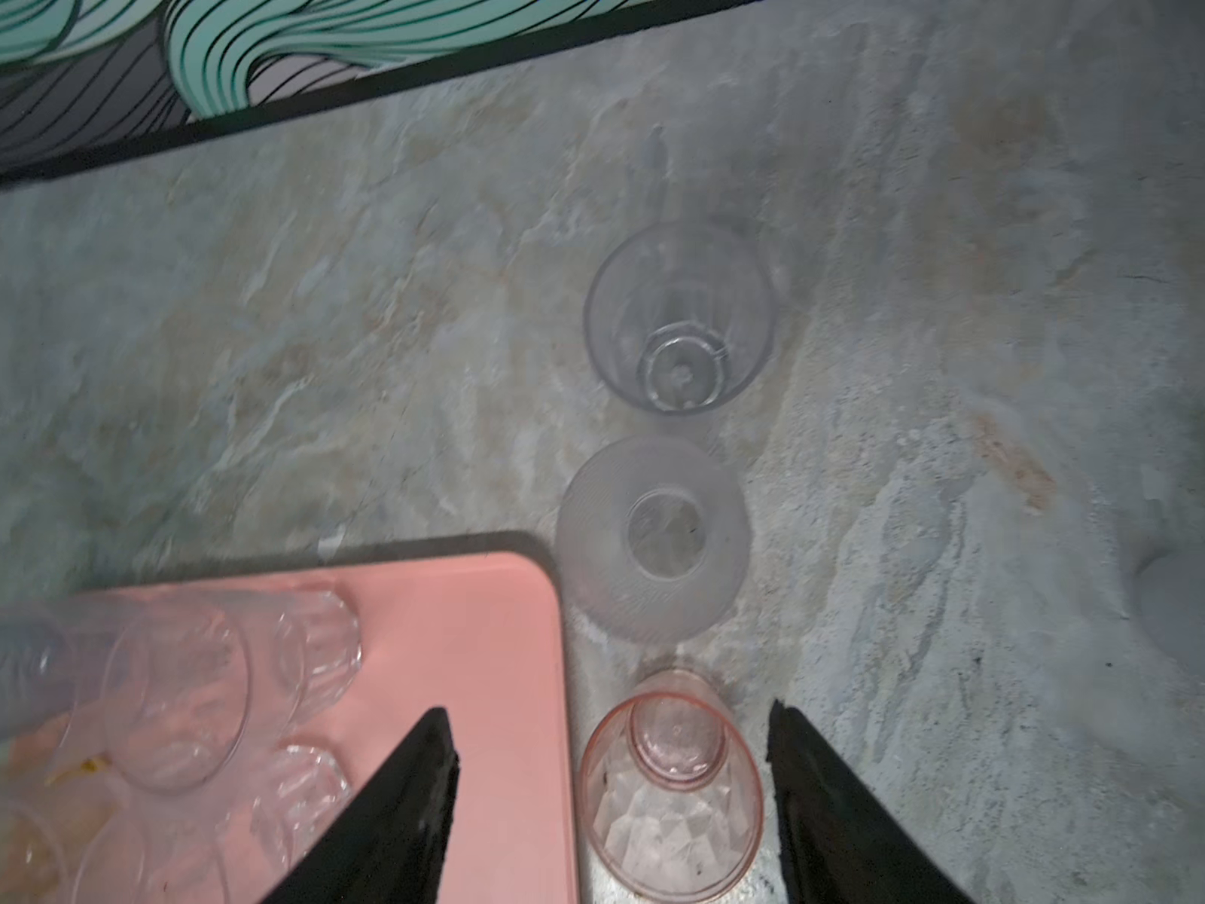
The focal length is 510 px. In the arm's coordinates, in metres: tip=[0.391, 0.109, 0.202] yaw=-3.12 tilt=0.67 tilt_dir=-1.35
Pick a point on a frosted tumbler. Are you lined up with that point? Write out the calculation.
Frosted tumbler: at (649, 539)
Going straight down, the gripper lands at: (658, 612)
Error right in the picture ≈ -0.005 m
Error up in the picture ≈ 0.039 m
Picture right, in the arm's axes = (cos(yaw), sin(yaw)) = (cos(-3.12), sin(-3.12)) = (-1.000, -0.022)
Picture up, in the arm's axes = (-sin(yaw), cos(yaw)) = (0.022, -1.000)
Move = error right · picture right + error up · picture up = -0.005 · (-1.000, -0.022) + 0.039 · (0.022, -1.000) = (0.006, -0.039) m
Goal = tip + move = (0.391, 0.109) + (0.006, -0.039) = (0.397, 0.070) m
Distance to move = √(0.006² + (-0.039)²) = 0.039 m
Lined up (within 0.02 m)? 0.039 ≥ 0.02, so no
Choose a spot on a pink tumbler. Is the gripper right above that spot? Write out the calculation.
Pink tumbler: at (670, 789)
Going straight down, the gripper lands at: (658, 612)
Error right in the picture ≈ 0.007 m
Error up in the picture ≈ -0.060 m
Picture right, in the arm's axes = (cos(yaw), sin(yaw)) = (cos(-3.12), sin(-3.12)) = (-1.000, -0.022)
Picture up, in the arm's axes = (-sin(yaw), cos(yaw)) = (0.022, -1.000)
Move = error right · picture right + error up · picture up = 0.007 · (-1.000, -0.022) + (-0.060) · (0.022, -1.000) = (-0.008, 0.060) m
Goal = tip + move = (0.391, 0.109) + (-0.008, 0.060) = (0.383, 0.169) m
Distance to move = √((-0.008)² + 0.060²) = 0.061 m
Lined up (within 0.02 m)? 0.061 ≥ 0.02, so no
